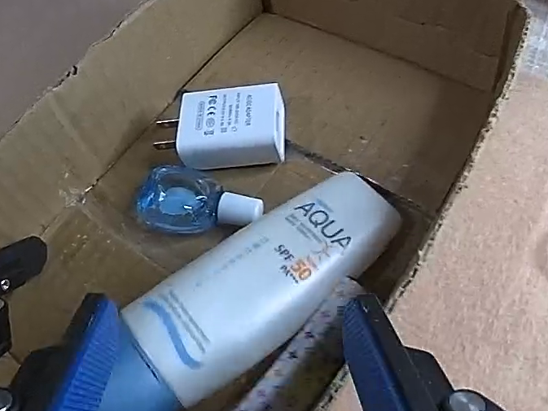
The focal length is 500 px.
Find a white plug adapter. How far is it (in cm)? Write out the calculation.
Location: (228, 125)
Edges: (176, 132), (284, 122)
Span in the image = sqrt((284 - 176)**2 + (132 - 122)**2) = 108 px
True span ~ 5.0 cm
Distance = focal length * true span / span in the image = 500 * 5.0 / 108 = 23.1 cm
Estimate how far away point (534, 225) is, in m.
0.20
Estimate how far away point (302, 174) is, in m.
0.23
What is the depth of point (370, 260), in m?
0.19
